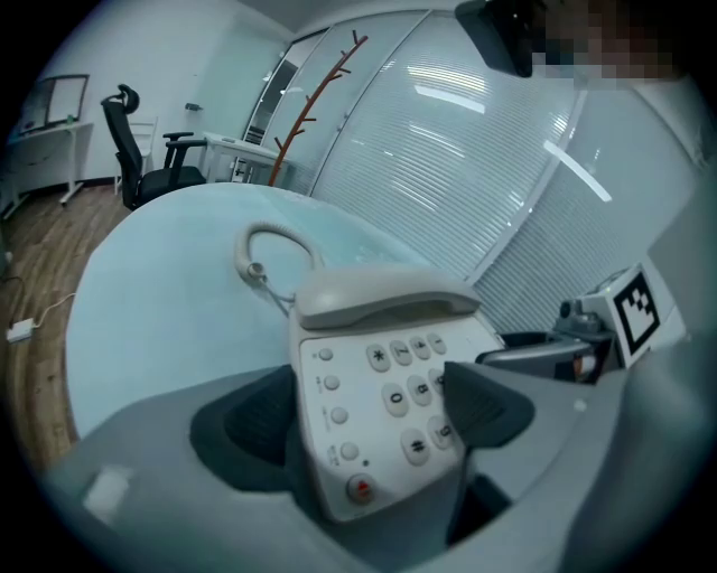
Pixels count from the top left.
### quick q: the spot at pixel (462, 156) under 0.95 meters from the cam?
Yep

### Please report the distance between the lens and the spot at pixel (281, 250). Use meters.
0.208 meters, roughly.

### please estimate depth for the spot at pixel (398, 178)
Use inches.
It's roughly 29.4 inches from the lens.

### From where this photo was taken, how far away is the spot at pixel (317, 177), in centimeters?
That's 97.4 centimeters.

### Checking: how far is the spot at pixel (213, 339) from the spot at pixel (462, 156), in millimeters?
~944 millimeters

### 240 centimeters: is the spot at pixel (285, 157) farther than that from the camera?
Nope

